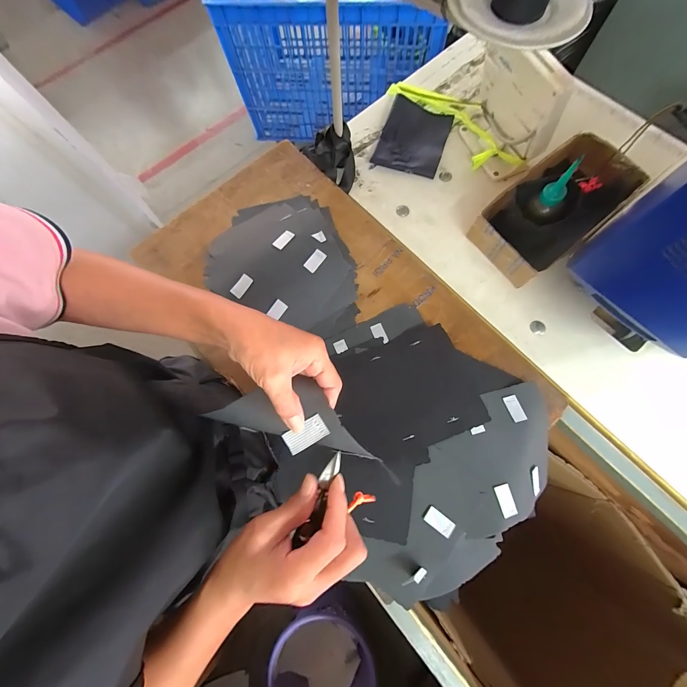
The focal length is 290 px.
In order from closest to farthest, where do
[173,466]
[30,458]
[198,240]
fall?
[30,458] → [173,466] → [198,240]

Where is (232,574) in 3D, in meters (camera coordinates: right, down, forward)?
(-0.079, 0.165, 0.207)

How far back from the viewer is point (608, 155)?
1.667 feet

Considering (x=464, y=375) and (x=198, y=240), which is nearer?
(x=464, y=375)

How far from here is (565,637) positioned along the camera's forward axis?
66.4 centimetres

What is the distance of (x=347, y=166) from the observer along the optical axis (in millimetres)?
559

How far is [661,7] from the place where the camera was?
3.431 ft

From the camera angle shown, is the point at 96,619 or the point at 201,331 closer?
the point at 96,619

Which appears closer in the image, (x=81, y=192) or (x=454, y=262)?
(x=454, y=262)

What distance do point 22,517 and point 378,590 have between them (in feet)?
1.404

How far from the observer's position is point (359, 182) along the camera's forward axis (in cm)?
58.3

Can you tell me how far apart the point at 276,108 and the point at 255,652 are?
242.6cm

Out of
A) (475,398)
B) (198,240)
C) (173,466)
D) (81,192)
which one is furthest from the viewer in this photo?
(81,192)

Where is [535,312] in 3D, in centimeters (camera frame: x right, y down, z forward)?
(32.9, -5.3, 49.5)

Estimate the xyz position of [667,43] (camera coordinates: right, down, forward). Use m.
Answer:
(1.222, -1.133, 1.094)

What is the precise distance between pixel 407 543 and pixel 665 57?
1.939 metres

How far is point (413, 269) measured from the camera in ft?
1.696

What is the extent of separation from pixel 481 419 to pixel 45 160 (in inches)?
57.75

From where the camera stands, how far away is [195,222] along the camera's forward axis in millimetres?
582

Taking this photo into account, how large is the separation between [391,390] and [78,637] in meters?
0.366

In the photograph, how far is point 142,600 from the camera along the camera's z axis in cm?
17.1

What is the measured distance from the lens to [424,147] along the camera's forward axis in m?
0.578

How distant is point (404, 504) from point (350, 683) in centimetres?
89.5
